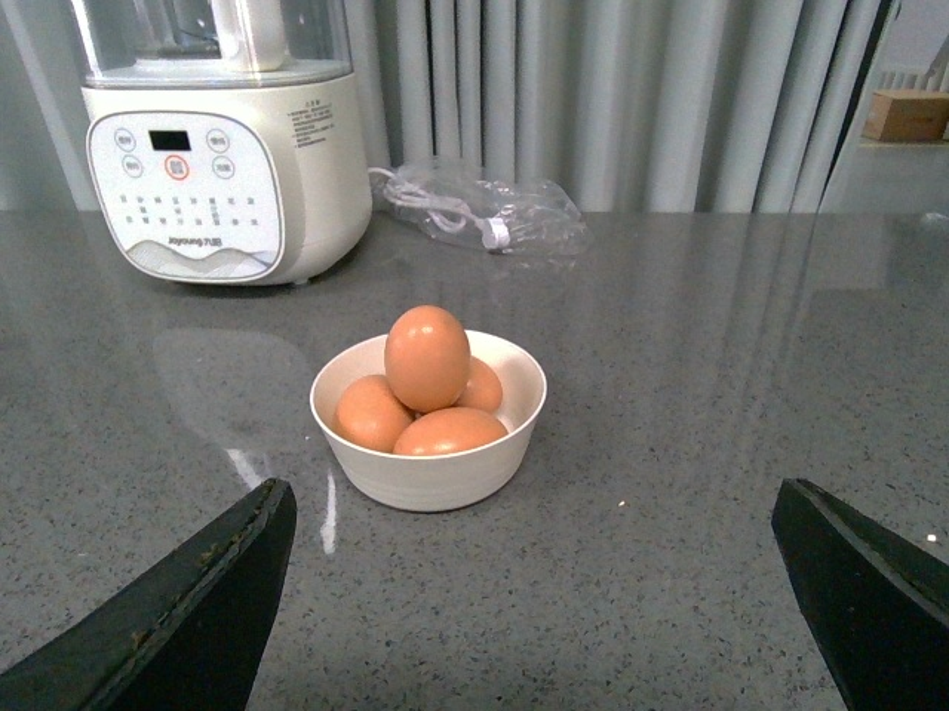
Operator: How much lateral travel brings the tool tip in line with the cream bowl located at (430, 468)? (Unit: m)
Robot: 0.028 meters to the left
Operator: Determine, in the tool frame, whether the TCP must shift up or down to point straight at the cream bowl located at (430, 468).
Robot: down
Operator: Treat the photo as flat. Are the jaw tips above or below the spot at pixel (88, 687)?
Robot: above
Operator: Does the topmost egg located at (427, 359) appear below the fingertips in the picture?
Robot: no
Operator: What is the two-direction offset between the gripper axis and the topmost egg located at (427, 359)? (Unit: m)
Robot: 0.031 meters to the left and 0.067 meters down
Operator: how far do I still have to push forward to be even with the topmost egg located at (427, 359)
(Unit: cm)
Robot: around 16.5 centimeters
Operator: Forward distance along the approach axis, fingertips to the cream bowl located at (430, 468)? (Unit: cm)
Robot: around 12.3 centimeters
